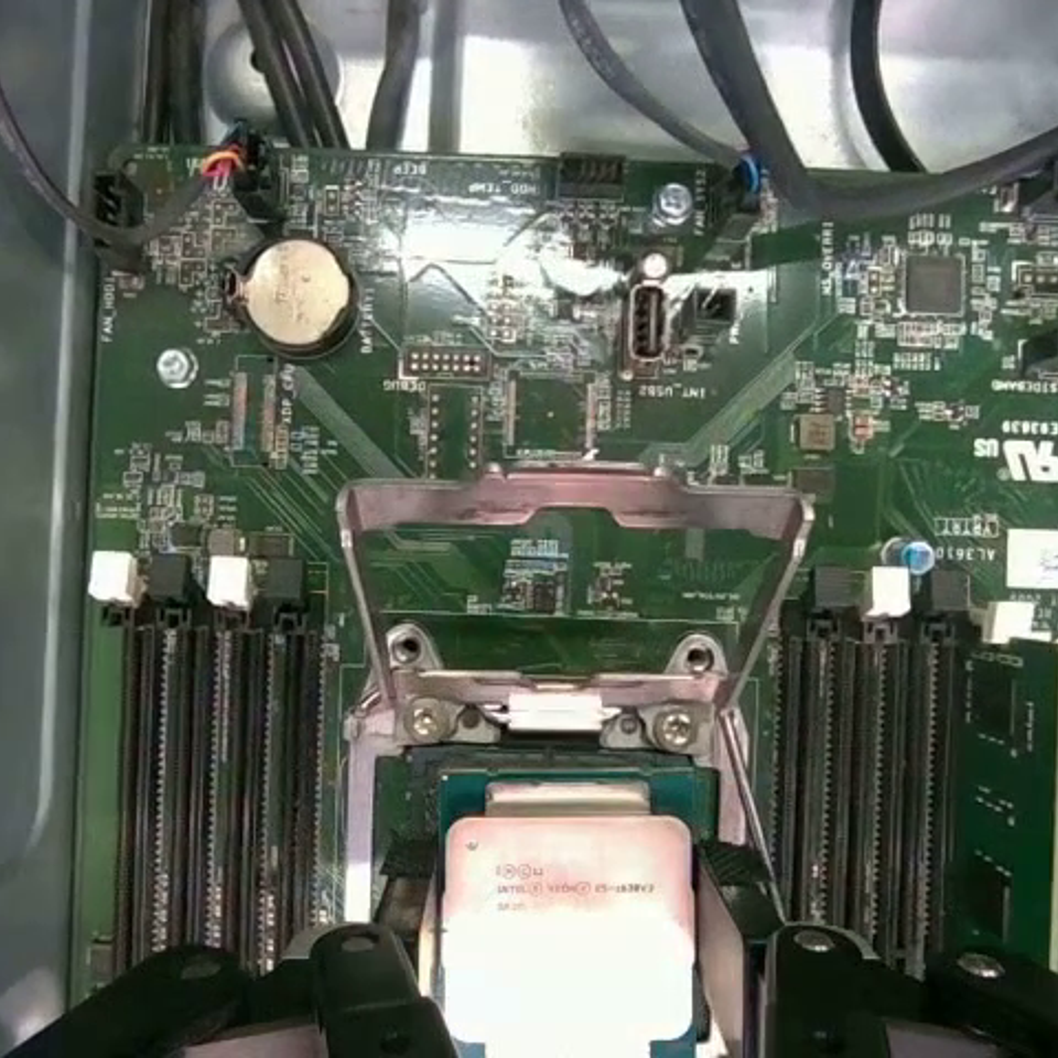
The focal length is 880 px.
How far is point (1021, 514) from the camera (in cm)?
17.0
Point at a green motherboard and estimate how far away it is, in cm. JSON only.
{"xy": [543, 441], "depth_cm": 17.0}
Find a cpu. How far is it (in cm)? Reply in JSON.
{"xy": [565, 907], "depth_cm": 14.9}
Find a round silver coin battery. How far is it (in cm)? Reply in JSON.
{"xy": [300, 296], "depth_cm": 16.4}
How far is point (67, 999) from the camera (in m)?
0.17
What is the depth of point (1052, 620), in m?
0.17
